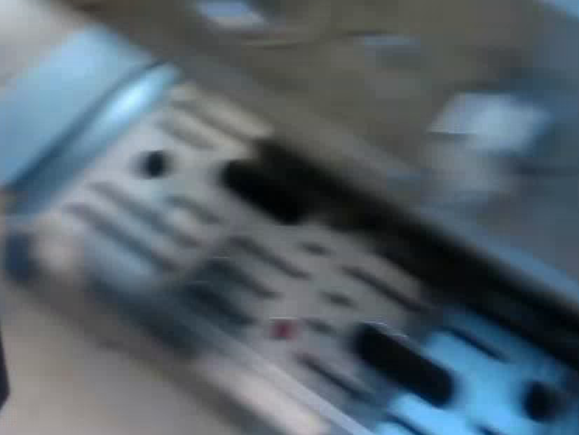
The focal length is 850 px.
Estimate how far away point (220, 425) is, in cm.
41.9
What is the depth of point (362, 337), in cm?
38.5
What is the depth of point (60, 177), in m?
0.445
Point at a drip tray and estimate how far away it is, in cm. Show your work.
Position in the image: (278, 300)
Edge pixels: (249, 411), (376, 231)
Apparent size = sqrt((376 - 249)^2 + (411 - 231)^2) = 220 px
True size: about 10.1 cm
Depth = focal length * true size / apparent size = 850 * 10.1 / 220 = 39.0 cm
